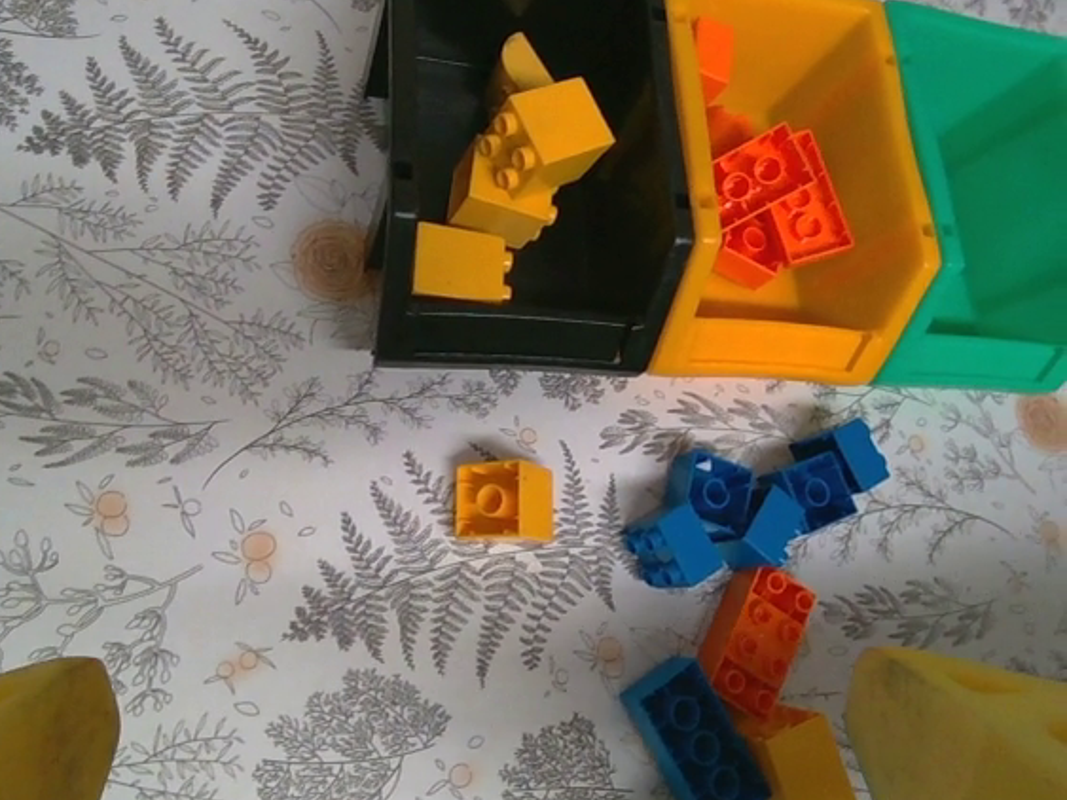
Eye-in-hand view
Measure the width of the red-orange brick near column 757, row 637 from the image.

1.5in

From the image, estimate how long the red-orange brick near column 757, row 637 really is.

2.4in

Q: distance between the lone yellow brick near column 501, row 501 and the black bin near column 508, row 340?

2.6in

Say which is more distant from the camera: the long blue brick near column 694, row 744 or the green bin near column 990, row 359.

the green bin

